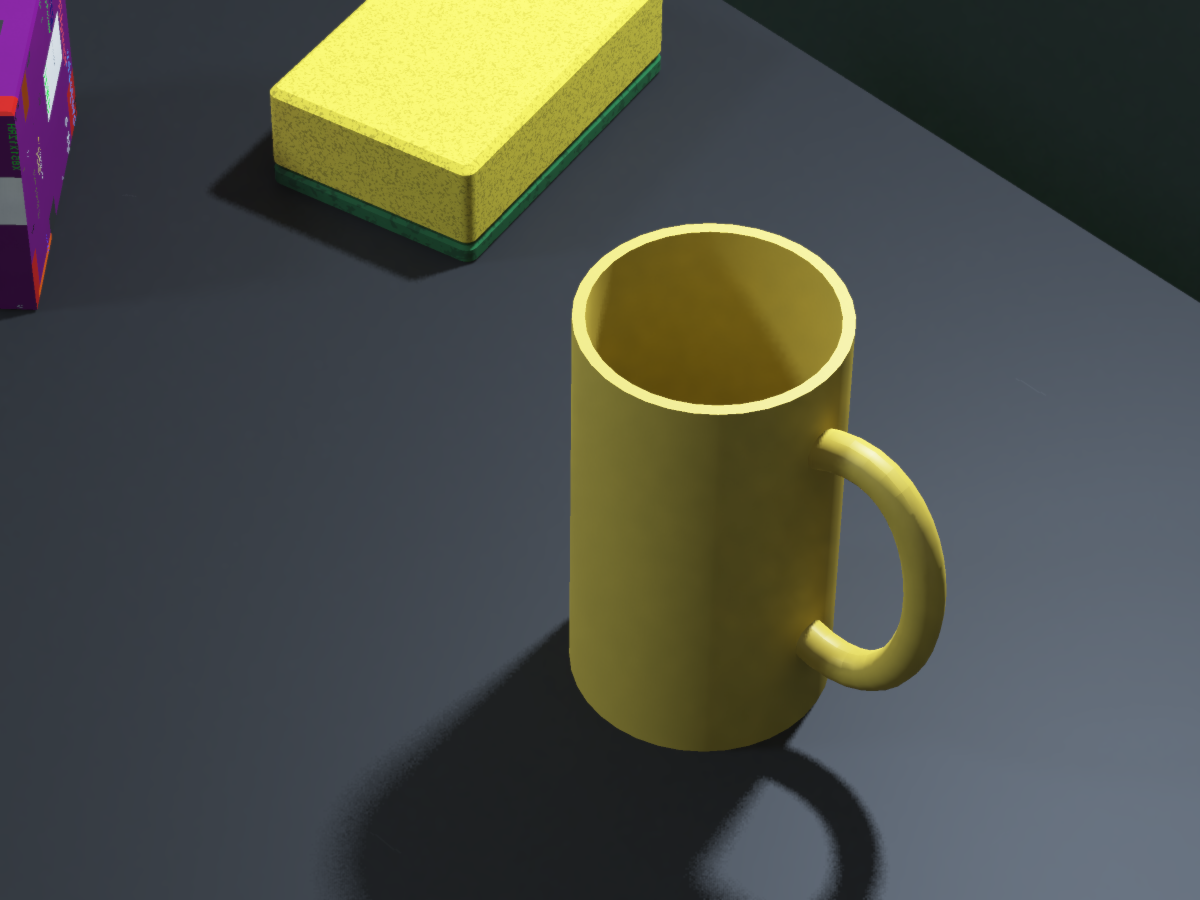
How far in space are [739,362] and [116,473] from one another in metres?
0.179

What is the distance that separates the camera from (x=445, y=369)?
1081 millimetres

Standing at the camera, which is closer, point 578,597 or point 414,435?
point 578,597

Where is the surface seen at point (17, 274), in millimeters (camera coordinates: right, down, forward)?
(-158, -48, 1087)

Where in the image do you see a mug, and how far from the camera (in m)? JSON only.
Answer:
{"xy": [724, 491], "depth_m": 0.922}

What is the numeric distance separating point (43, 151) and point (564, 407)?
6.36 inches

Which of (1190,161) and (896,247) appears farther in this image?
(1190,161)

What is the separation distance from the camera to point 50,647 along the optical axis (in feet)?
3.303

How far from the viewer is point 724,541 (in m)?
0.933

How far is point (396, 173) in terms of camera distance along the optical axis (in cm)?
110.4

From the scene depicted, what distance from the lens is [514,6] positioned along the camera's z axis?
3.740ft

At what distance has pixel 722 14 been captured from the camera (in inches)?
46.99

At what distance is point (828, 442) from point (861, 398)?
0.155m

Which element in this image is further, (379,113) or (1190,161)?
(1190,161)

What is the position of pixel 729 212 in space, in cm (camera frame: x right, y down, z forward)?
(3.6, -6.7, 112.9)

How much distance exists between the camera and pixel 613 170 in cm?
114.2

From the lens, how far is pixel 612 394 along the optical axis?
914 millimetres

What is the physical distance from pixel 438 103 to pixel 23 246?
121mm
